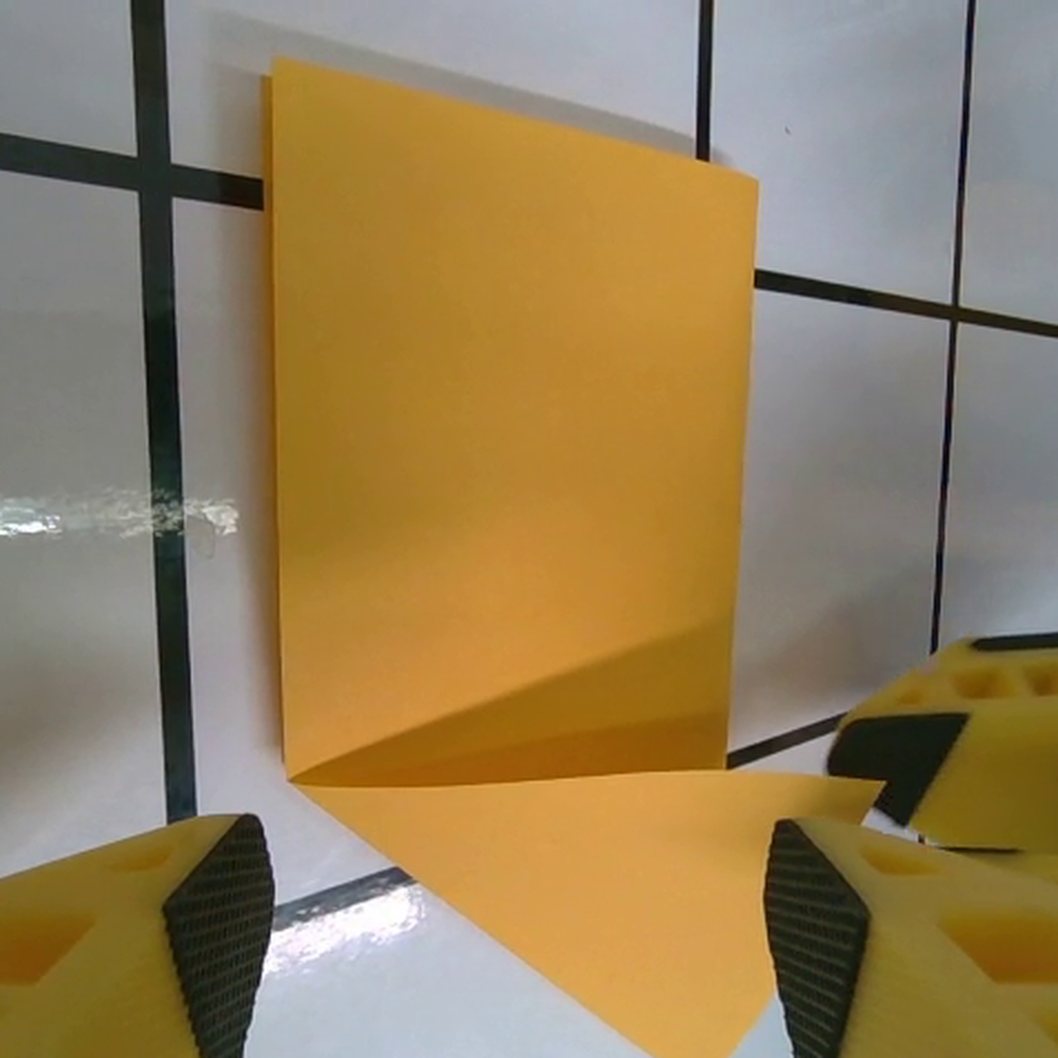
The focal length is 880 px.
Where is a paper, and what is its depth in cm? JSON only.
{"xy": [513, 298], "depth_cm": 13.7}
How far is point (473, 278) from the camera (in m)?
0.13
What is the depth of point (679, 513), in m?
0.17
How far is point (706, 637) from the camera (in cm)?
17.3
